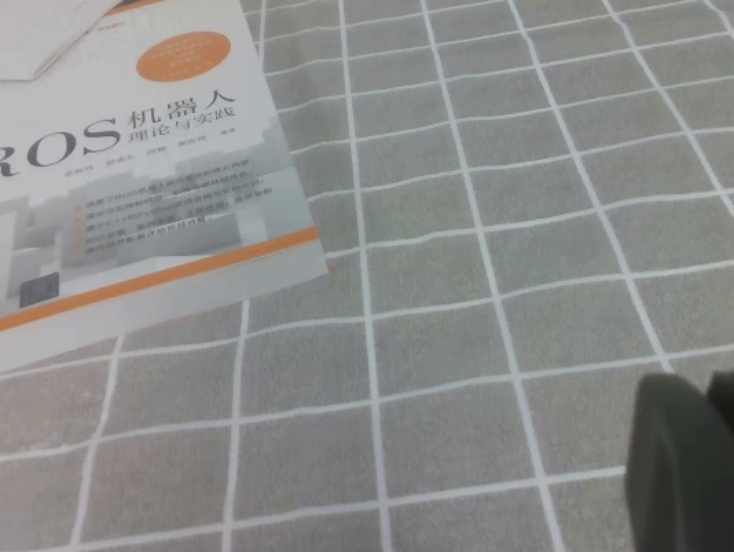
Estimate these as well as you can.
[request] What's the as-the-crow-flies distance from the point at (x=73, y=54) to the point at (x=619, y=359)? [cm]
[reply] 33.8 cm
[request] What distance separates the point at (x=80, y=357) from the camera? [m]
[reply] 0.309 m
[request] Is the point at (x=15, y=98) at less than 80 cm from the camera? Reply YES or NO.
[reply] YES
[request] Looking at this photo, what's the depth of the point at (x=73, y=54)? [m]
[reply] 0.454 m
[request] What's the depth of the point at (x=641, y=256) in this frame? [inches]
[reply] 11.6 in
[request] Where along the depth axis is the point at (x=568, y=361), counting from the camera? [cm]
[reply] 26.8 cm
